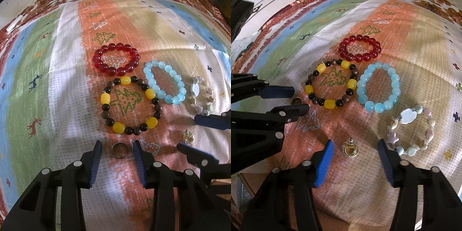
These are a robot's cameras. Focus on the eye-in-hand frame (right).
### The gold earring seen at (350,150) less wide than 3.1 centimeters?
yes

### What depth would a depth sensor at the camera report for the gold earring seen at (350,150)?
11.7 centimeters

